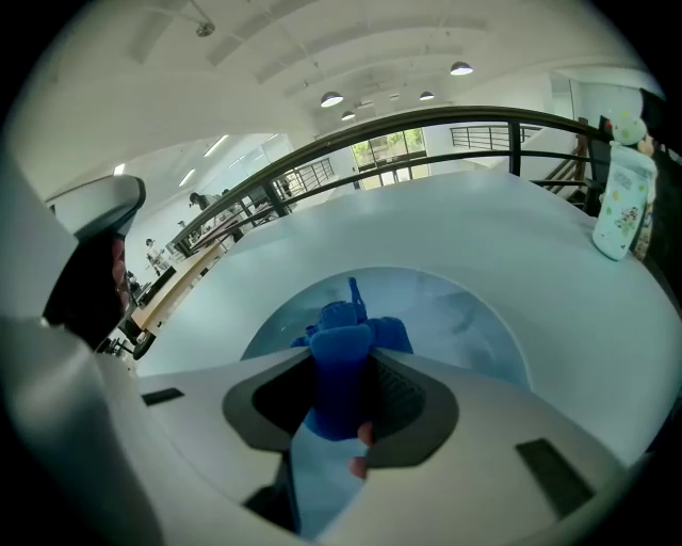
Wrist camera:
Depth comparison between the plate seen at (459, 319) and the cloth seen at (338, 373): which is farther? the plate
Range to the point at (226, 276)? 42.7 cm
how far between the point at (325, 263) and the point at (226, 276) 34.8 cm
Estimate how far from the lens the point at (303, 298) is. 19.7 cm
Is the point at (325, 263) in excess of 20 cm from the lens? yes
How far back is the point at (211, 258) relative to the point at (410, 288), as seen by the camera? 81.3 cm
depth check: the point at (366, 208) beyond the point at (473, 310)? yes
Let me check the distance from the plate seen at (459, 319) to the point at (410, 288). 5.9 cm
